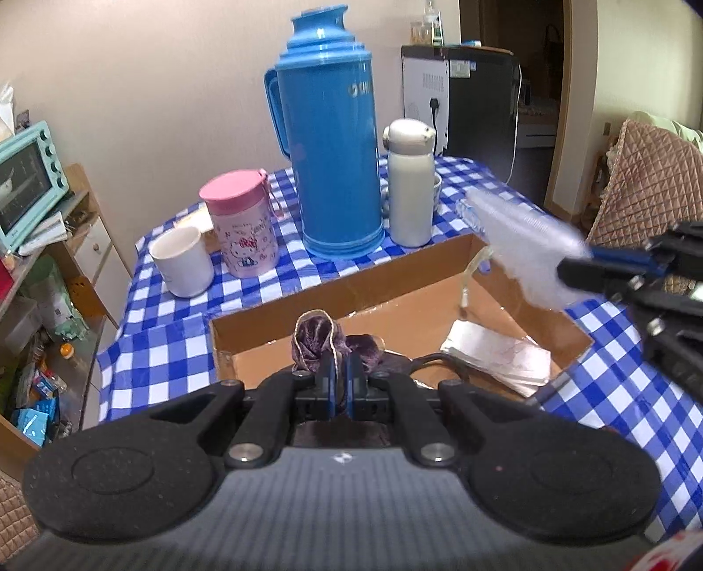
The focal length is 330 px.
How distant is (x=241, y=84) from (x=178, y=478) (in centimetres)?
113.2

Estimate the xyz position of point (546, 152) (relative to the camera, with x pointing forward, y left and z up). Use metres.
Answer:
(2.867, -2.219, 1.366)

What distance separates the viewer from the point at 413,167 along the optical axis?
0.41 meters

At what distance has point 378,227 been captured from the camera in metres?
0.49

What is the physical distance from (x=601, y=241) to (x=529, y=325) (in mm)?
825

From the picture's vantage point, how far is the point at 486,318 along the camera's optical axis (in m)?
0.37

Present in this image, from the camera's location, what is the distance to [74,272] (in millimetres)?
776

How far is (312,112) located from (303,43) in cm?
9.1

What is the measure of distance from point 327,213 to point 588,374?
401mm

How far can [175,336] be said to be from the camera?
15.12 inches

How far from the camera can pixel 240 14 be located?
748 mm

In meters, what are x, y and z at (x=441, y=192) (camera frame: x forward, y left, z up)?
(0.623, -0.200, 0.173)

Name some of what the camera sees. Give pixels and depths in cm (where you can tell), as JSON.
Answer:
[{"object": "open cardboard box", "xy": [396, 281], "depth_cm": 39.2}, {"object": "folded white sheet", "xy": [501, 356], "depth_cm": 30.4}, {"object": "white flask", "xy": [411, 185], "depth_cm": 43.2}, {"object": "white mug", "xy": [182, 264], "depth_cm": 41.2}, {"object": "teal oven", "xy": [27, 176]}, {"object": "purple velvet pouch", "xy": [313, 341], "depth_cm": 16.2}]

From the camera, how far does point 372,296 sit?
0.39 meters

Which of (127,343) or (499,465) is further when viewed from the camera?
(127,343)

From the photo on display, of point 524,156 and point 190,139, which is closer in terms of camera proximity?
point 190,139

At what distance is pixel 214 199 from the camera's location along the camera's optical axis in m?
0.39

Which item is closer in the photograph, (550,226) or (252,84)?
(550,226)
